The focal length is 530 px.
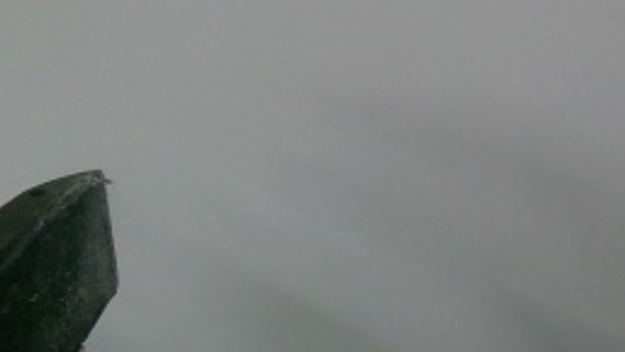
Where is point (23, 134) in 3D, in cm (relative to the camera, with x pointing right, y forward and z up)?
(-8.8, 16.4, 1.3)

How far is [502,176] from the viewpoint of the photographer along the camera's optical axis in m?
0.133

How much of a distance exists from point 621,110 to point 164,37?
5.68 inches

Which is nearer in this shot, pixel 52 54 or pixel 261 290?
pixel 261 290

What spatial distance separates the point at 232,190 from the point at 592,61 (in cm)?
11.0

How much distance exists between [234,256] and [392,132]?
5.4cm

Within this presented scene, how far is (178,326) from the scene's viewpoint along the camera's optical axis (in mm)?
122

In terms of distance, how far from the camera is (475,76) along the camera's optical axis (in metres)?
0.153

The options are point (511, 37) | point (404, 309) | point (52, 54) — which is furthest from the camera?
point (52, 54)

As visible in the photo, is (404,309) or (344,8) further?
(344,8)

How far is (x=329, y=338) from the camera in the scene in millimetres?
116

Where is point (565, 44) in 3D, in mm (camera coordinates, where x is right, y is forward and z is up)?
(76, 155, 40)

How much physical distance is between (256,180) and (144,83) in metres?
0.057

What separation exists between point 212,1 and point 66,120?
0.066 meters

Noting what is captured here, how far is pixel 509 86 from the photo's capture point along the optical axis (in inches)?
5.86

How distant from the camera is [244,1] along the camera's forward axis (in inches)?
7.38

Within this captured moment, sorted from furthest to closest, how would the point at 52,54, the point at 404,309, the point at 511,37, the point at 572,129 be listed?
the point at 52,54 > the point at 511,37 > the point at 572,129 > the point at 404,309

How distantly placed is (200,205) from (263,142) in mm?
25

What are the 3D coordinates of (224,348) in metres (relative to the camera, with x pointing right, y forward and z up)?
(-0.019, 0.118, -0.038)

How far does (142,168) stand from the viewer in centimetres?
15.0

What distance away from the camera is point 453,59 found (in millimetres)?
158

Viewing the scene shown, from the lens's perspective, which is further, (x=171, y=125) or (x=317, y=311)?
(x=171, y=125)

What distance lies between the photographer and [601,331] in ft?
0.356
